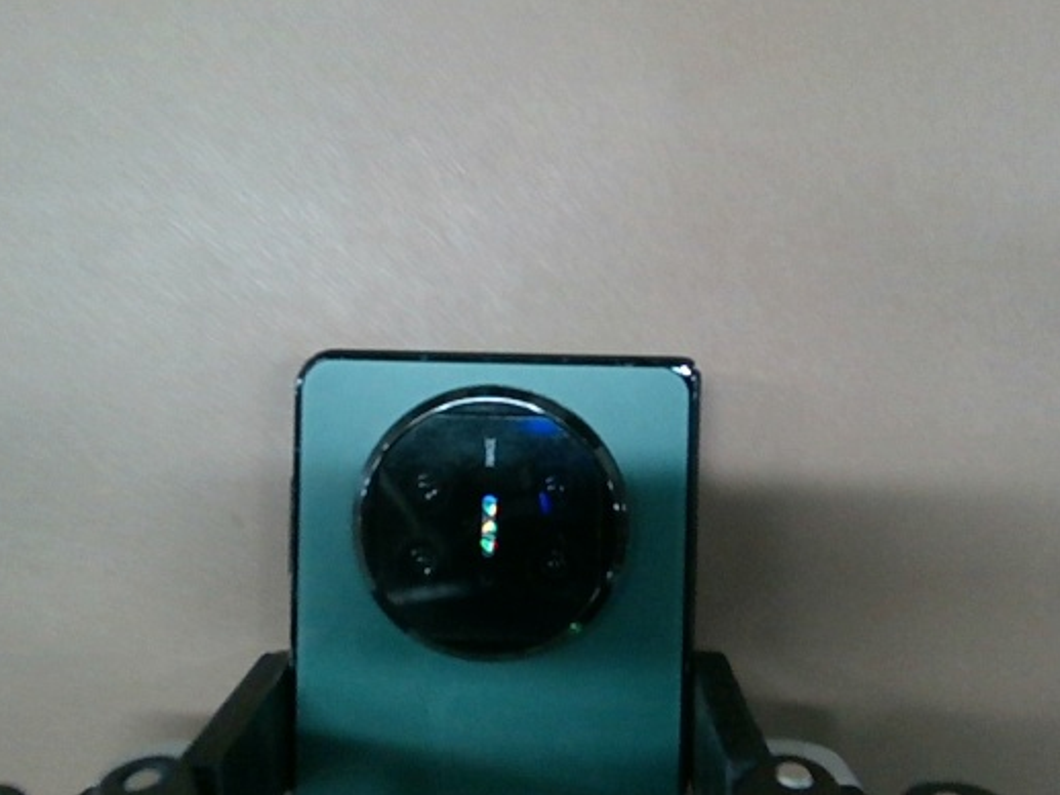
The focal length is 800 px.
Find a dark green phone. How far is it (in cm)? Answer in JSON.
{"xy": [488, 599], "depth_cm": 13.2}
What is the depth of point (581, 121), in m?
0.152
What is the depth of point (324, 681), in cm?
13.6
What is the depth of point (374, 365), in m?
0.135
